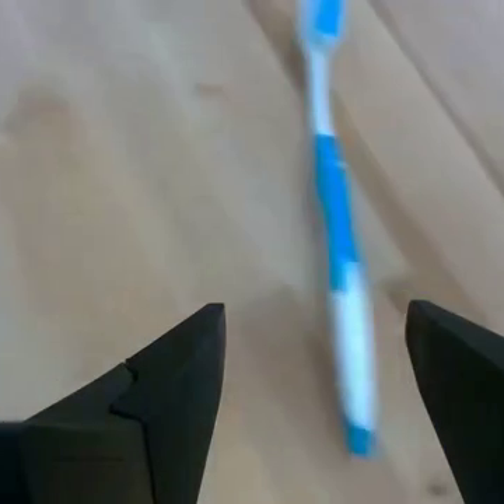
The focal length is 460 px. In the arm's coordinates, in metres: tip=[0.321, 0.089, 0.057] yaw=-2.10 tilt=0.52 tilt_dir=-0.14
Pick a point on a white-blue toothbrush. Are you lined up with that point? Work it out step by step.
White-blue toothbrush: at (347, 263)
Going straight down, the gripper lands at: (346, 316)
Error right in the picture ≈ 0.001 m
Error up in the picture ≈ 0.019 m
Picture right, in the arm's axes = (cos(yaw), sin(yaw)) = (cos(-2.10), sin(-2.10)) = (-0.505, -0.863)
Picture up, in the arm's axes = (-sin(yaw), cos(yaw)) = (0.863, -0.505)
Move = error right × picture right + error up × picture up = 0.001 × (-0.505, -0.863) + 0.019 × (0.863, -0.505) = (0.016, -0.010) m
New position = tip + move = (0.321, 0.089) + (0.016, -0.010) = (0.337, 0.079) m
Distance to move = √(0.016² + (-0.010)²) = 0.019 m
Lined up (within 0.02 m)? 0.019 < 0.02, so yes
